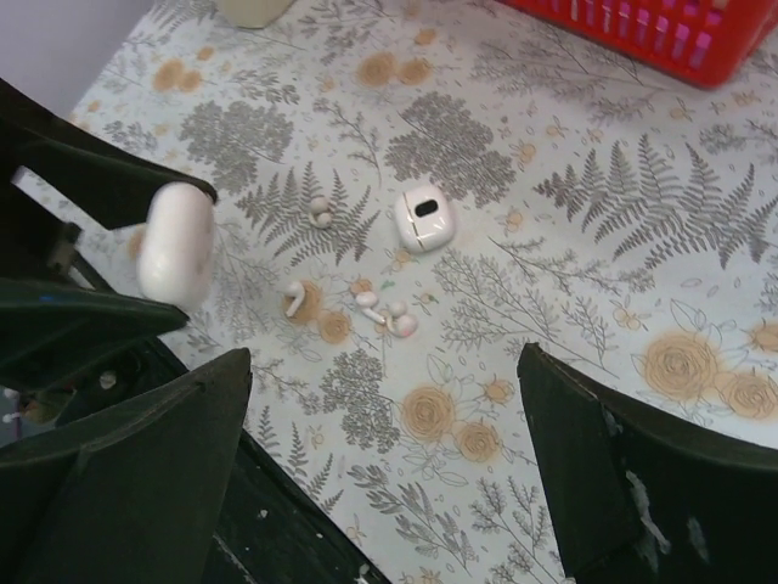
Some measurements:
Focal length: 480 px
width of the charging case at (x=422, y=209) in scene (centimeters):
4.3
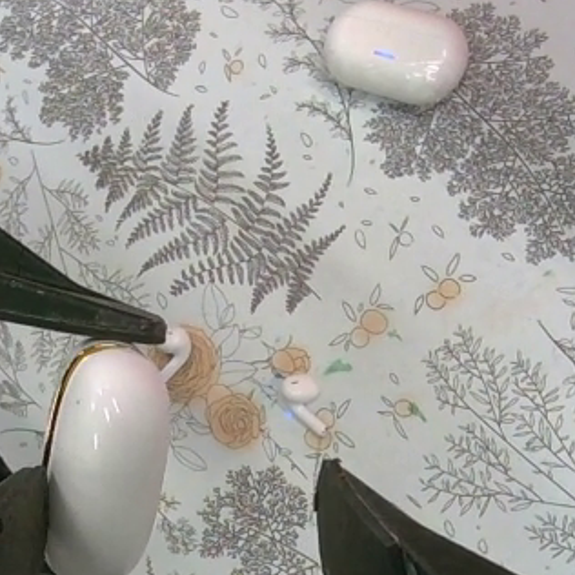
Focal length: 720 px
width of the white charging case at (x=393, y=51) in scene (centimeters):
3.9
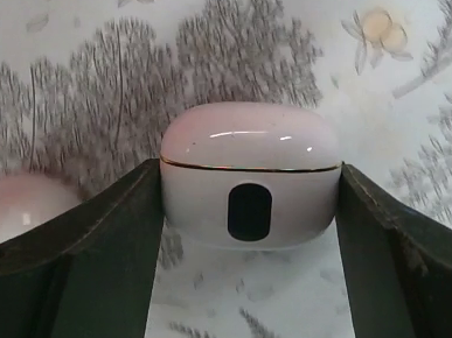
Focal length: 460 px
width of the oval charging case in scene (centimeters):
5.1
